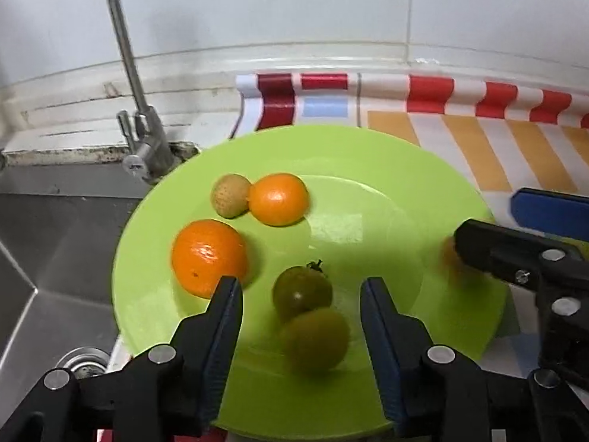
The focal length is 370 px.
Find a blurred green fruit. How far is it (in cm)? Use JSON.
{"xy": [316, 340], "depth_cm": 13.9}
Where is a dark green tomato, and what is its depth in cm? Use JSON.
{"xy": [303, 292], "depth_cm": 15.9}
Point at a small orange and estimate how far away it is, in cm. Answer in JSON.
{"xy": [279, 198], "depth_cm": 20.9}
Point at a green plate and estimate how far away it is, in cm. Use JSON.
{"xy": [365, 170], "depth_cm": 25.0}
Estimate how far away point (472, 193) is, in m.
0.213
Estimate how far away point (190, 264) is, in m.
0.167
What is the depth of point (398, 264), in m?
0.196
